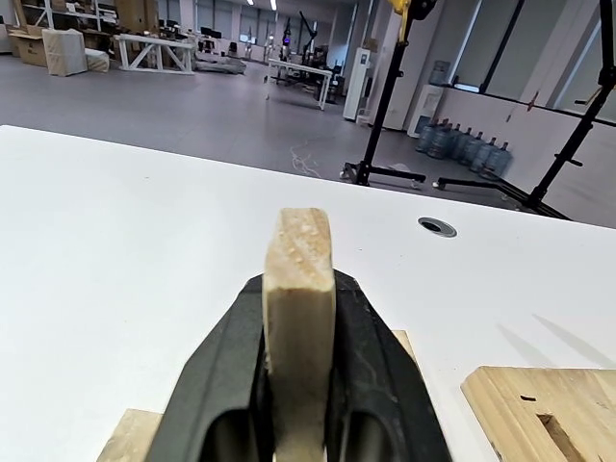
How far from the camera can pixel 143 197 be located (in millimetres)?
358

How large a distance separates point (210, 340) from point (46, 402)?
16.8cm

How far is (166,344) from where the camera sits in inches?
7.97

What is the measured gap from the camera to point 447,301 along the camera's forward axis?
299 millimetres

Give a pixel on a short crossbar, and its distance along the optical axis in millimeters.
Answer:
(299, 280), 58 millimeters

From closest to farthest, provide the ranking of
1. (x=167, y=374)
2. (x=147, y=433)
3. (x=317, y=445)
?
(x=317, y=445), (x=147, y=433), (x=167, y=374)

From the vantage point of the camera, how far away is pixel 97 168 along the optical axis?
15.72 inches

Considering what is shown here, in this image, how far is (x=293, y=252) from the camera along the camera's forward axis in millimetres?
67

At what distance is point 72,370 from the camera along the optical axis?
176 mm

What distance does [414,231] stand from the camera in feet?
1.38

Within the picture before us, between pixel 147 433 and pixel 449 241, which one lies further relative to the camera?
pixel 449 241

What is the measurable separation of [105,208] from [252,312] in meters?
0.34

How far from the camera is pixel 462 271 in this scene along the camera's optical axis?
0.35 meters

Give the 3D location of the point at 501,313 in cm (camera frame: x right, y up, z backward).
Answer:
(19.8, -6.2, -29.9)

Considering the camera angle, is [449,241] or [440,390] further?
[449,241]

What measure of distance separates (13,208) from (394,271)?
0.41 meters

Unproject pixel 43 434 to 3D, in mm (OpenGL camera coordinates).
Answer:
(-136, -94, -146)

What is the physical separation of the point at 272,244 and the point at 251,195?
1.193ft
